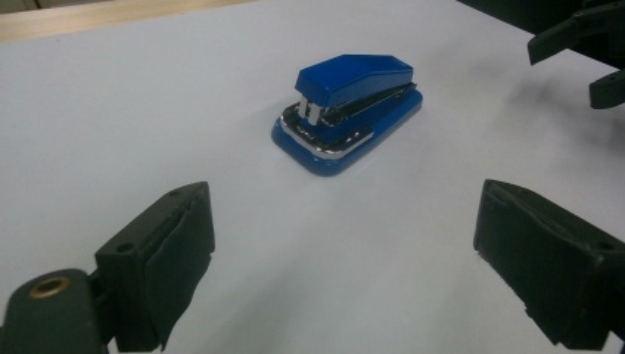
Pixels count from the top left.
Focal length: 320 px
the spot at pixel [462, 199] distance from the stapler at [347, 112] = 10 cm
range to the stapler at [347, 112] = 21 cm
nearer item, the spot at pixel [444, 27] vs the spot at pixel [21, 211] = The spot at pixel [21, 211]
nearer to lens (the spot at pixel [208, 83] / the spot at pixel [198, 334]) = The spot at pixel [198, 334]
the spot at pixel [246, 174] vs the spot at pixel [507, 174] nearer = The spot at pixel [246, 174]
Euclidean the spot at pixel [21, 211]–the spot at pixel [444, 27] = 47 cm
